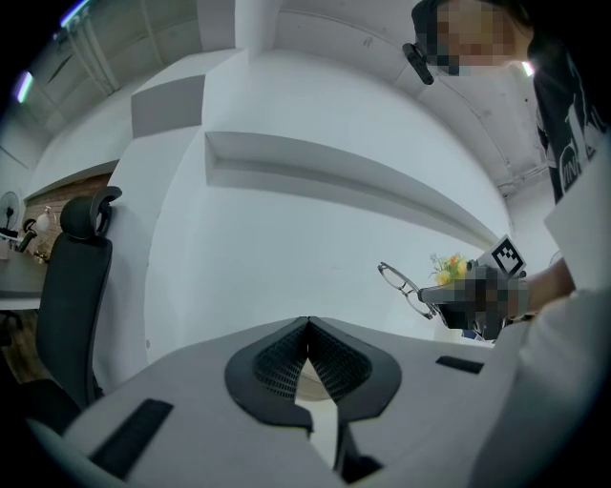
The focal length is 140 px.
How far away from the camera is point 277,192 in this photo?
584mm

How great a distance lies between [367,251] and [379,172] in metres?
0.376

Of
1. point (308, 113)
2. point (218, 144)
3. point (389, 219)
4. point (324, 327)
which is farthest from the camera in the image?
point (389, 219)

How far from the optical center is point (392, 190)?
704mm

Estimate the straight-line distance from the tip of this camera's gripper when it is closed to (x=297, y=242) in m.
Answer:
0.453

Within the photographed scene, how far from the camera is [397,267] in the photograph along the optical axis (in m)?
0.635

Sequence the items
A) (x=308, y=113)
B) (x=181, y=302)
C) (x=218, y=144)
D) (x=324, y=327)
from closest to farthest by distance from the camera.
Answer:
(x=324, y=327), (x=181, y=302), (x=218, y=144), (x=308, y=113)

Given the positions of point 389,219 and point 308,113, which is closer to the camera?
point 308,113

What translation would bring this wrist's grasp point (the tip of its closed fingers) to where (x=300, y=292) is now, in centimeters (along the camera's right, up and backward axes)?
(-2.6, -12.8, -41.2)

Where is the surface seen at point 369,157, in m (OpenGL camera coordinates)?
(0.274, 0.366, -0.527)

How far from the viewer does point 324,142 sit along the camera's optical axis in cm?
49.1

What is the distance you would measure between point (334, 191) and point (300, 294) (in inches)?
18.96

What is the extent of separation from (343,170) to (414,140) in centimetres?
63.1

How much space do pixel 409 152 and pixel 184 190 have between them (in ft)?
3.505

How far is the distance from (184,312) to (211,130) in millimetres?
699

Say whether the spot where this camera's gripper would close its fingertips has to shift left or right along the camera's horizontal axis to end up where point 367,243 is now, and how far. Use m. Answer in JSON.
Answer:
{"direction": "right", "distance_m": 0.273}

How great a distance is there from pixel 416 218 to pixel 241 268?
0.968 m

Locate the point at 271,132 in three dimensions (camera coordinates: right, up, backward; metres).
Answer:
(-0.125, 0.416, -0.453)

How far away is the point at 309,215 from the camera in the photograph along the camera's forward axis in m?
0.591

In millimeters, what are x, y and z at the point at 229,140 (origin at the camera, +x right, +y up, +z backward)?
(-301, 413, -463)

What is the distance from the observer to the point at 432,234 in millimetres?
749

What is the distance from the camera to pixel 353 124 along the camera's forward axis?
1.847 feet

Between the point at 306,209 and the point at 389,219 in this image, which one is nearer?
the point at 306,209

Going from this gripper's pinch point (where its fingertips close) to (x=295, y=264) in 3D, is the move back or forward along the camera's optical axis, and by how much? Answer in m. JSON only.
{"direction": "forward", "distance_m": 0.429}

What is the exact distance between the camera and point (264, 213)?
21.87 inches

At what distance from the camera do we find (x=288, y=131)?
0.470 metres
